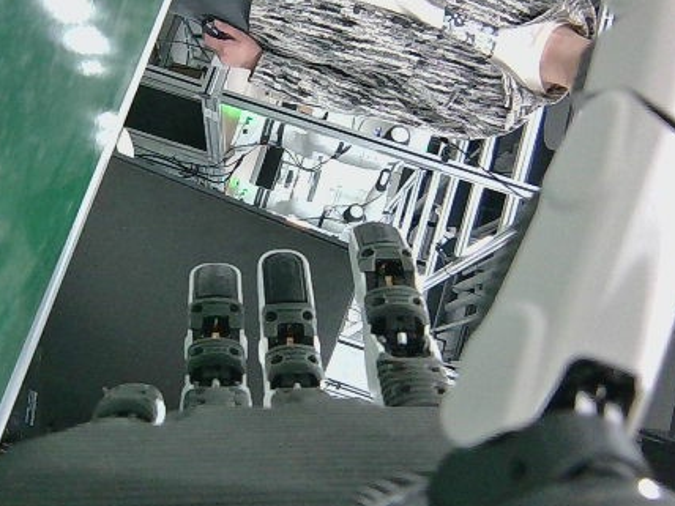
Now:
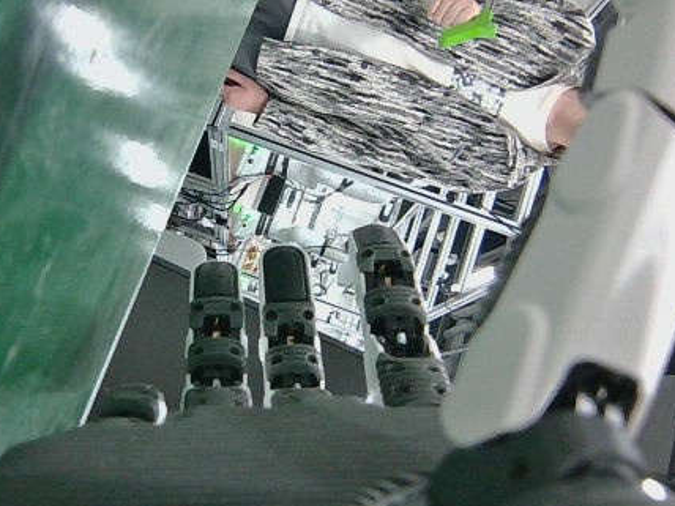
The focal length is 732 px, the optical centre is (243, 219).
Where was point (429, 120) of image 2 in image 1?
[423, 64]
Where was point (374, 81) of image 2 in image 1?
[367, 26]
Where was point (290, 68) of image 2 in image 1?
[283, 16]
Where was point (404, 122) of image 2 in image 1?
[398, 66]
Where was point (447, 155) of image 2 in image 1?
[442, 99]
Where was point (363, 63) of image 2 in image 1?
[355, 8]
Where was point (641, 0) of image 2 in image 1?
moved
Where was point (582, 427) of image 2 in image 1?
on the gripper
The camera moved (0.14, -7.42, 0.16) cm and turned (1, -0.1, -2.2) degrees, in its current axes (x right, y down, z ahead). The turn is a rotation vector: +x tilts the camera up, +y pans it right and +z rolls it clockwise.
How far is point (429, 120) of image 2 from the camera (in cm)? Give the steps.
In image 1: (423, 64)
Lens distortion: small
With the camera's turn undone = (423, 64) rotated by (-1, 0.1, 2.2) degrees = (429, 84)
Parallax in y = 84 - 120 = -36 px
Pixels from centre = 84 - 219 = -135 px
Depth = (focal length · move down - pixels from centre · move ahead) / parallax = (732 · (-7.42) - (-135) · 0.16) / (-36) = (-5431.44 - (-21.6)) / (-36) = -5409.84 / (-36) = 150.3 cm
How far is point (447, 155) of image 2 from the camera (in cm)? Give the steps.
In image 1: (442, 99)
Lens distortion: small
With the camera's turn undone = (442, 99) rotated by (-1, 0.1, 2.2) degrees = (447, 120)
Parallax in y = 120 - 155 = -35 px
Pixels from centre = 120 - 219 = -99 px
Depth = (focal length · move down - pixels from centre · move ahead) / parallax = (732 · (-7.42) - (-99) · 0.16) / (-35) = (-5431.44 - (-15.84)) / (-35) = -5415.6 / (-35) = 154.7 cm
